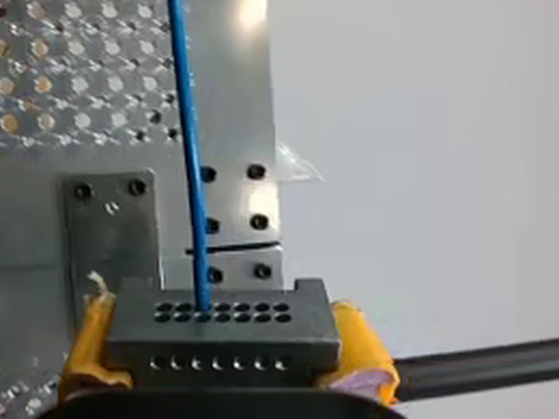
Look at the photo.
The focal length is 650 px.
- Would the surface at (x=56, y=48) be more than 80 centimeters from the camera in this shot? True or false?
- false
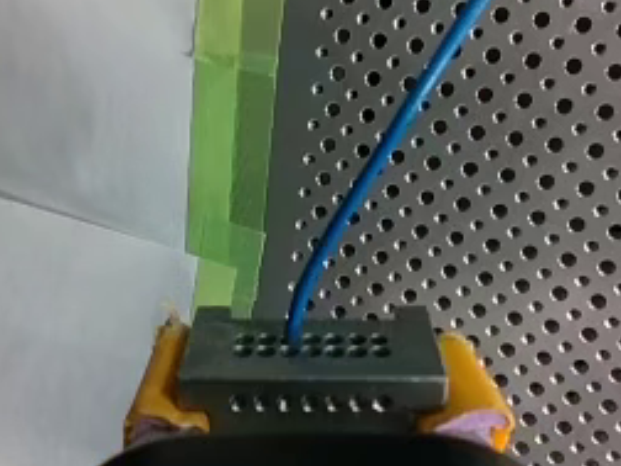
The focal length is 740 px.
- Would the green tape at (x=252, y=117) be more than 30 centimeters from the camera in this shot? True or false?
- true
